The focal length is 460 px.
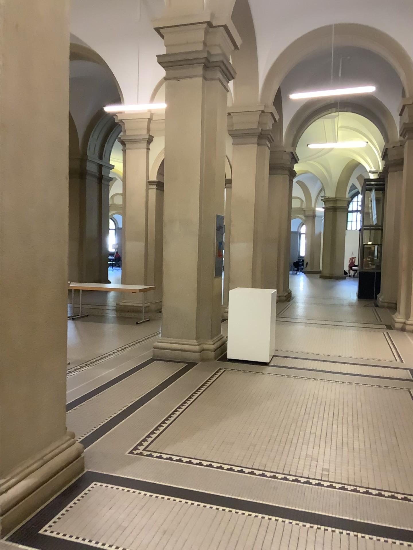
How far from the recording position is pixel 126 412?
4203mm

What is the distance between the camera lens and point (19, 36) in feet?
8.36

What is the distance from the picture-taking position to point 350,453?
3543mm

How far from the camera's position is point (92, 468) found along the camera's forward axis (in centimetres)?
320

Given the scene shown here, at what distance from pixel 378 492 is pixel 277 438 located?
961 mm

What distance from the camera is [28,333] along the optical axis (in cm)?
270

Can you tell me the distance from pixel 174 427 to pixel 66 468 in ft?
3.71

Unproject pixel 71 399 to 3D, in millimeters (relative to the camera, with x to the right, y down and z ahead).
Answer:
(-1304, 1267, 4426)

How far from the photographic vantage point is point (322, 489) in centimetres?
299

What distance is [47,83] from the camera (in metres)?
2.77

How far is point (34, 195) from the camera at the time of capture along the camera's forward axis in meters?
2.70

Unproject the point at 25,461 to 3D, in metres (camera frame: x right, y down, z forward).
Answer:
(-1.06, 1.13, 2.68)

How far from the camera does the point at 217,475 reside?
3.16 m

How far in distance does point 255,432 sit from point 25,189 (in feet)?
8.78

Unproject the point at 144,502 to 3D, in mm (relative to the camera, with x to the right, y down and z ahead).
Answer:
(-377, 1436, 2803)
